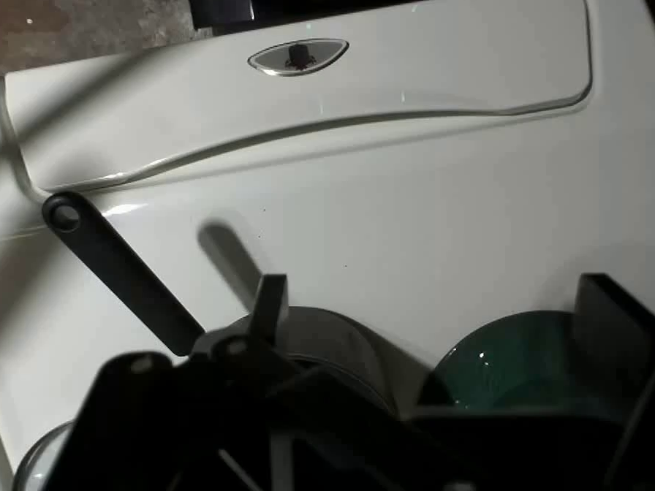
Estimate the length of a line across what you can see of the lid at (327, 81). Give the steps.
True size ≈ 50.0 cm
Edge pixels: (18, 134), (587, 37)
Size in the image = √((587 − 18)² + (134 − 37)²) = 577 px
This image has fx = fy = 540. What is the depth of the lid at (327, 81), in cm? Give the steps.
Depth = focal length × true size ÷ size in the image = 540 × 50.0 ÷ 577 = 46.8 cm
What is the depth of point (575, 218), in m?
0.485
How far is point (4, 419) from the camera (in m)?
0.507
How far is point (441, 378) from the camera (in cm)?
51.3
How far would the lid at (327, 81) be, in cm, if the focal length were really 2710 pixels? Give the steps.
Depth = focal length × true size ÷ size in the image = 2710 × 50.0 ÷ 577 = 234.8 cm
